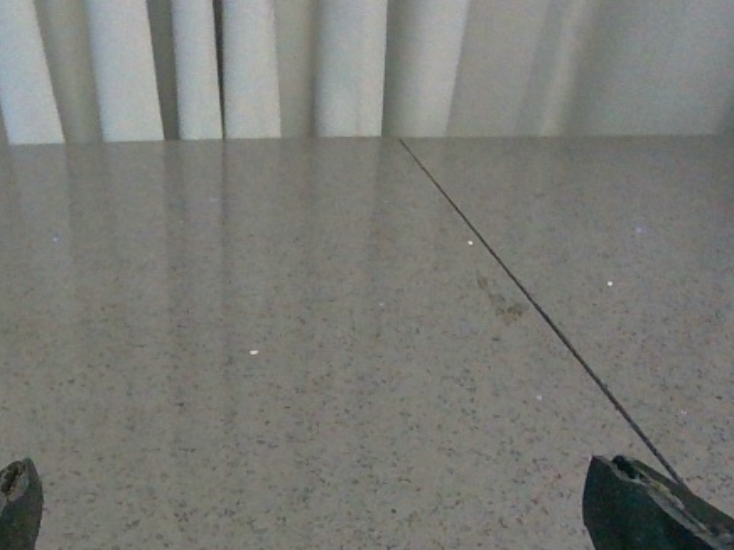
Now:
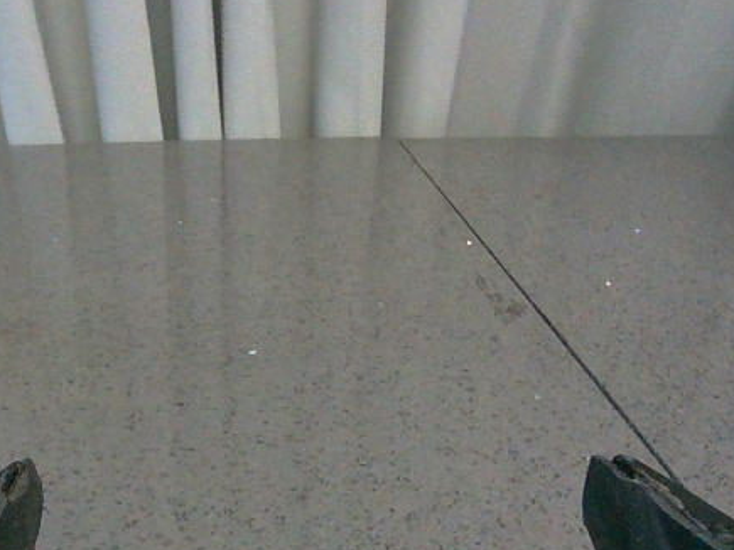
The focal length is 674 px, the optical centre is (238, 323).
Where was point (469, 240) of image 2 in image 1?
[471, 239]
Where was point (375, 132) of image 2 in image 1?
[376, 131]
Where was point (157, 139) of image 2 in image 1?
[158, 138]
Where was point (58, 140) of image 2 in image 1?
[58, 139]
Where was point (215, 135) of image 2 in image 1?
[216, 135]
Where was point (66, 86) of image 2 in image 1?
[67, 86]
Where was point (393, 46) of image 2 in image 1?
[395, 45]
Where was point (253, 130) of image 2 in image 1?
[254, 129]
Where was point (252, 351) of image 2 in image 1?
[253, 351]
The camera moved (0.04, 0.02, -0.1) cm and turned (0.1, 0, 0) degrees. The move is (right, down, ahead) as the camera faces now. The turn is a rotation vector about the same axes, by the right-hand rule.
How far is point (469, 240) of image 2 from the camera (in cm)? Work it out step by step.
In image 1: (471, 239)
Lens distortion: small
With the camera's turn undone = (471, 239) rotated by (-0.1, 0, 0) degrees = (471, 240)
Disparity in x = 471 − 469 = 2 px, too small to triangulate
Estimated depth ≈ 48.6 cm
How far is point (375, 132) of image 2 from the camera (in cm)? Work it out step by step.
In image 1: (376, 131)
Lens distortion: small
With the camera's turn undone = (376, 131) rotated by (-0.1, 0, 0) degrees = (376, 132)
Disparity in x = 376 − 375 = 1 px, too small to triangulate
Estimated depth ≈ 74.1 cm
